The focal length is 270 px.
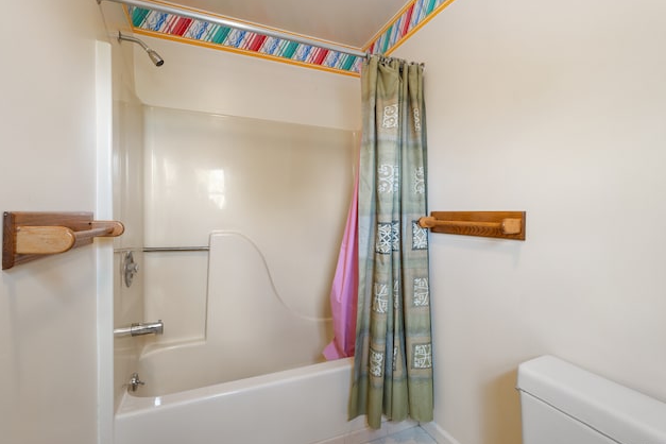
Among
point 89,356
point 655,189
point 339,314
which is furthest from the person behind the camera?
point 339,314

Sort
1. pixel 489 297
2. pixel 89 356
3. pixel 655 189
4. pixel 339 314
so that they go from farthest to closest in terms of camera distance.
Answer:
pixel 339 314, pixel 489 297, pixel 89 356, pixel 655 189

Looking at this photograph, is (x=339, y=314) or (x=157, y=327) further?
(x=339, y=314)

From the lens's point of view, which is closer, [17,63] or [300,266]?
[17,63]

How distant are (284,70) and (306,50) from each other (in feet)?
0.74

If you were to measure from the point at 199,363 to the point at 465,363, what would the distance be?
4.75 ft

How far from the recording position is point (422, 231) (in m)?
1.31

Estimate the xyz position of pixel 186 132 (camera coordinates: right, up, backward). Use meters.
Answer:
(-0.89, 0.55, -1.64)

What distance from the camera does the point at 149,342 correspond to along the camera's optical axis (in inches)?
61.9

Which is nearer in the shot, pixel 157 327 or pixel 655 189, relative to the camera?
pixel 655 189

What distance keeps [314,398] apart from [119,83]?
1.59 meters

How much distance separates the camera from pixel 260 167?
1.82 meters

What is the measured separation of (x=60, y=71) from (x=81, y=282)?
0.58 m

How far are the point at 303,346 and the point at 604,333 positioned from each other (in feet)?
5.13

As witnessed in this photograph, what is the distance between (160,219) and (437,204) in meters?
1.58

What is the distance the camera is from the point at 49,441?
2.05 feet

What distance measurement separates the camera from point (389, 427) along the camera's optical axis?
137cm

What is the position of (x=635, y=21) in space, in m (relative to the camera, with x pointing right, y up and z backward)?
(0.79, 0.52, -0.70)

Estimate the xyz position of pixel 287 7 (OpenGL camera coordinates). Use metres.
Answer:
(-0.27, 1.25, -1.58)

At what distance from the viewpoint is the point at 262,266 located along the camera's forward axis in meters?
1.77

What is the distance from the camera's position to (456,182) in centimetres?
122

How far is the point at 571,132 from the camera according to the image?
2.70ft

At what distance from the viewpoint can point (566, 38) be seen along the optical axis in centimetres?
84
